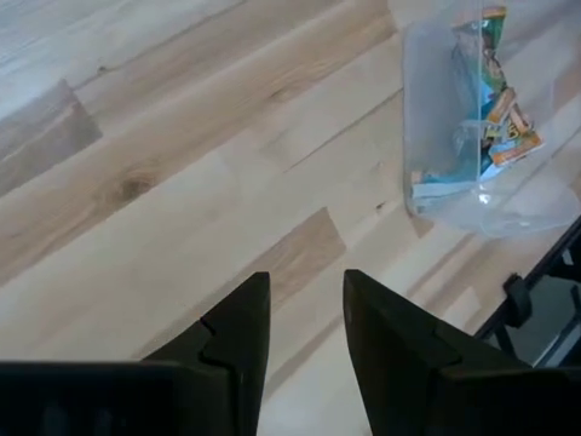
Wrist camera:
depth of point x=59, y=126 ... 9in.
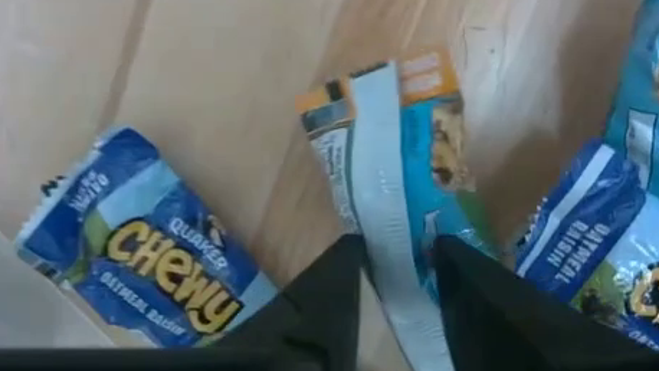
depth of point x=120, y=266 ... 4in.
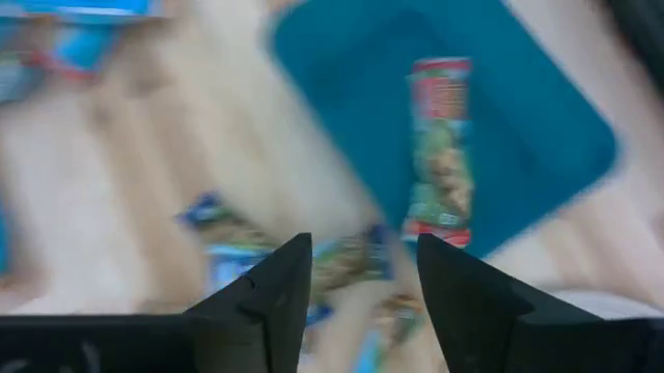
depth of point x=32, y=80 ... 12in.
